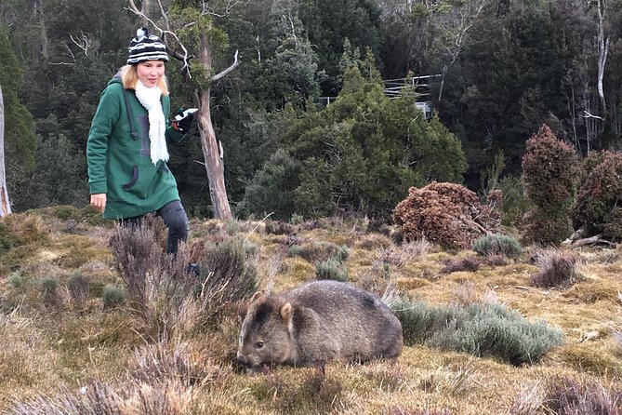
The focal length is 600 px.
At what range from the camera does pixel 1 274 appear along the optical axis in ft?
27.1

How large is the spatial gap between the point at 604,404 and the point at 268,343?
1857mm

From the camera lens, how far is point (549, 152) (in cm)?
1130

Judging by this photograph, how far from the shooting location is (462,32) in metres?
41.7

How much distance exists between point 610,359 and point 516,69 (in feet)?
114

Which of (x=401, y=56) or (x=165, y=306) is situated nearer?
(x=165, y=306)

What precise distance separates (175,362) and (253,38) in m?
39.3

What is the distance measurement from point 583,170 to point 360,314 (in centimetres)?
1127

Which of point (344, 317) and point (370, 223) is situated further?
point (370, 223)

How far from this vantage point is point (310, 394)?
10.2 feet

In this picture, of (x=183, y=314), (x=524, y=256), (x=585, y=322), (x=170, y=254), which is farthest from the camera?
(x=524, y=256)

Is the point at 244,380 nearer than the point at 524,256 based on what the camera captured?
Yes

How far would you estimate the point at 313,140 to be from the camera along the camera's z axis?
93.0 ft

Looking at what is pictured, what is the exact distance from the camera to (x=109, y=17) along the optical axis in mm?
49969

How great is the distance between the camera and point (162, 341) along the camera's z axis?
11.8 feet

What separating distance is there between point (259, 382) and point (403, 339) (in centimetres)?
171

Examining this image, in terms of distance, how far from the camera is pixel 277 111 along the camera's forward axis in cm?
3831

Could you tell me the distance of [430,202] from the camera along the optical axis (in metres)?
13.0

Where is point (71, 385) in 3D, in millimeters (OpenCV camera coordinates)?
(-1317, 977, 3289)

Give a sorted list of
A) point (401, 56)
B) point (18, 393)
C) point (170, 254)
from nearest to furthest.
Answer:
point (18, 393)
point (170, 254)
point (401, 56)

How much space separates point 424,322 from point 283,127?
3007cm

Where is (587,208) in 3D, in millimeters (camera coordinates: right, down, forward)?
(5865, 30, 12727)

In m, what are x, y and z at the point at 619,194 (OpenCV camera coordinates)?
(6.29, -0.26, 12.22)
